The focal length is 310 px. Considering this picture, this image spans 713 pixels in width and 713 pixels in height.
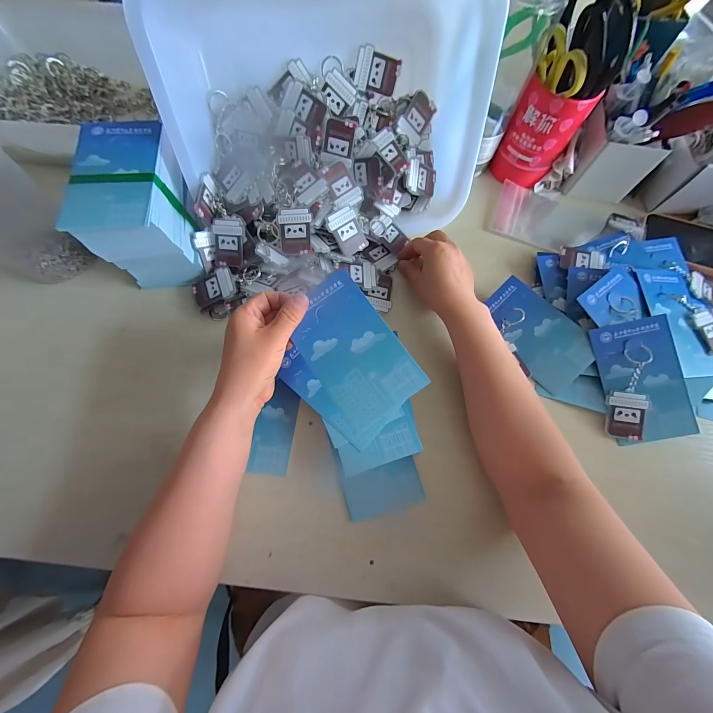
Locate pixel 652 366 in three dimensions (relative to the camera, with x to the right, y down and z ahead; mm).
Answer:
(329, 12, 348)

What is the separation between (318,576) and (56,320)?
0.411m

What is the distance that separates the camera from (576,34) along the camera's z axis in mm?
331

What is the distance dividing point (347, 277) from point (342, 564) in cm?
28.0

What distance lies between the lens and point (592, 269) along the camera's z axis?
389 millimetres

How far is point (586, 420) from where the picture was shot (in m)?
0.362

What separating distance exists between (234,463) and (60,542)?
0.211 metres

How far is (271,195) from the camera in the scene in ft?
1.197

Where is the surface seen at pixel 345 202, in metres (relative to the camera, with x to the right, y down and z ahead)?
(-0.013, -0.189, 0.387)

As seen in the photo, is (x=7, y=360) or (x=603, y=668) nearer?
(x=603, y=668)

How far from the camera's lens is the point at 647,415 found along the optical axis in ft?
1.137

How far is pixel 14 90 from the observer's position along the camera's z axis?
1.486ft

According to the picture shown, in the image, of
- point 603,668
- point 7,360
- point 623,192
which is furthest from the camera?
point 623,192

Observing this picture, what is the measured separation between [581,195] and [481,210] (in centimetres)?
18.9

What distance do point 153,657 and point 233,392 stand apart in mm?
187

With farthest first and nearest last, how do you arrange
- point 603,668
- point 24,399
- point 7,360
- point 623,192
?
point 623,192 > point 7,360 > point 24,399 > point 603,668

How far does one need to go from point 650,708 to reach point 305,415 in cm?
30.8

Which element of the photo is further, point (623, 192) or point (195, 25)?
point (623, 192)

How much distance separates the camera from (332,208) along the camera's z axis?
37.3cm

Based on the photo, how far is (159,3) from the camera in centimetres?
27.5

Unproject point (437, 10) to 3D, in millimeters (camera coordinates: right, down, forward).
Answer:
(87, -371, 337)

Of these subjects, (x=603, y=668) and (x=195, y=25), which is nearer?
(x=603, y=668)

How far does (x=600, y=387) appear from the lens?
359 millimetres
